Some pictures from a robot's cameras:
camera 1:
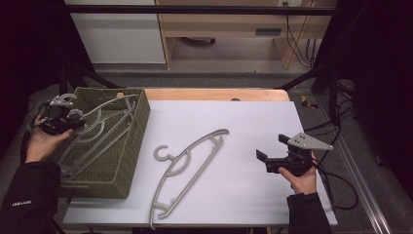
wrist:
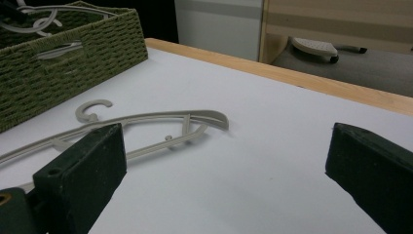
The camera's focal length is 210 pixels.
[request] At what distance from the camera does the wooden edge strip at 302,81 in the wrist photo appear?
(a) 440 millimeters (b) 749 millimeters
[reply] (a) 440 millimeters
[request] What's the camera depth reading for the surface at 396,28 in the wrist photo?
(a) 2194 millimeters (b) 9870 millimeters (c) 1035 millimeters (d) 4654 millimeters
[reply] (c) 1035 millimeters
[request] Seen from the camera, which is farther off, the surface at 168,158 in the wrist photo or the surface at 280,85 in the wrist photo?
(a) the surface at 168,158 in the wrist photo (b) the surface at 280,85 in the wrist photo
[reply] (b) the surface at 280,85 in the wrist photo
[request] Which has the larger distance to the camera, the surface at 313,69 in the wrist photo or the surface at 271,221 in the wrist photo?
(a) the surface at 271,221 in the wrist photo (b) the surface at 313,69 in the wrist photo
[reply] (b) the surface at 313,69 in the wrist photo
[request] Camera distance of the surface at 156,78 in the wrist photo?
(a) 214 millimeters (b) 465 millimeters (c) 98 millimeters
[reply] (b) 465 millimeters
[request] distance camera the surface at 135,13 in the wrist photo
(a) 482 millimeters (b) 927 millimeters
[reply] (a) 482 millimeters
